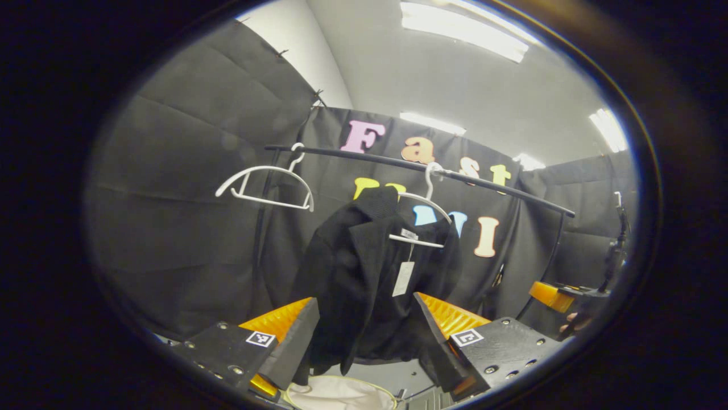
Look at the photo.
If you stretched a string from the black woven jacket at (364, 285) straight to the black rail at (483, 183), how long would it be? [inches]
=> 14.5
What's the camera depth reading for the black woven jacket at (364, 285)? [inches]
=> 8.7
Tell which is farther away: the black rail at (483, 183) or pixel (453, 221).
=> pixel (453, 221)
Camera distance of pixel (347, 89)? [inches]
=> 97.7
